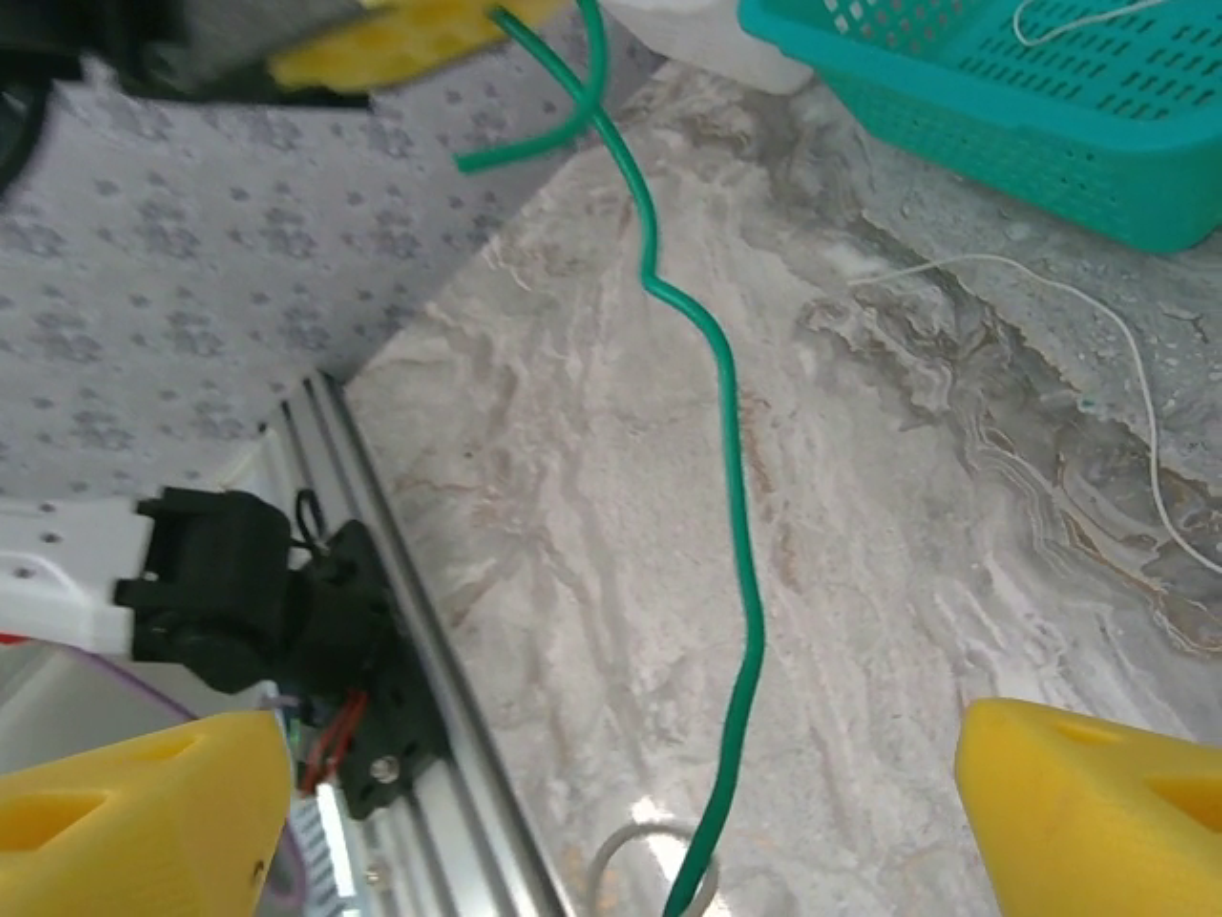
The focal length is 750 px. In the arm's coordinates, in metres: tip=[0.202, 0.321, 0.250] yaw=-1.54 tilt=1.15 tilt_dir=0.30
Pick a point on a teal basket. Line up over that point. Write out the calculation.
Teal basket: at (1093, 125)
Where the gripper would land: (972, 895)
Gap right in the picture ≈ 0.116 m
Gap up in the picture ≈ 0.201 m
Picture right, in the arm's axes = (cos(yaw), sin(yaw)) = (cos(-1.54), sin(-1.54)) = (0.031, -1.000)
Picture up, in the arm's axes = (-sin(yaw), cos(yaw)) = (1.000, 0.031)
Move = gap right × picture right + gap up × picture up = 0.116 × (0.031, -1.000) + 0.201 × (1.000, 0.031) = (0.205, -0.110) m
Target = tip + move = (0.202, 0.321) + (0.205, -0.110) = (0.407, 0.211) m
Length of the move = √(0.205² + (-0.110)²) = 0.233 m
Lined up already (within 0.02 m)? 0.233 ≥ 0.02, so no
